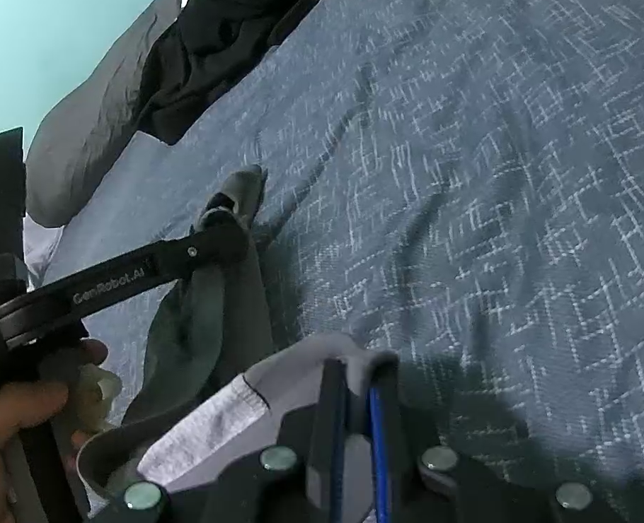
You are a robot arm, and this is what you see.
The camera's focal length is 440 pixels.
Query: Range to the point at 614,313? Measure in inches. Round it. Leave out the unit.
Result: 4
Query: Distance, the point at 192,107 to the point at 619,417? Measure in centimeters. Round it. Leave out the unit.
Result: 59
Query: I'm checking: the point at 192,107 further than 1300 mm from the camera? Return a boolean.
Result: false
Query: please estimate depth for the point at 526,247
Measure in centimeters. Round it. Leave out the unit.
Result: 14
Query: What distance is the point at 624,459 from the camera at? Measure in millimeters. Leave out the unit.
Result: 81
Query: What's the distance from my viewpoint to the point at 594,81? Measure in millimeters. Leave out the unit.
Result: 140
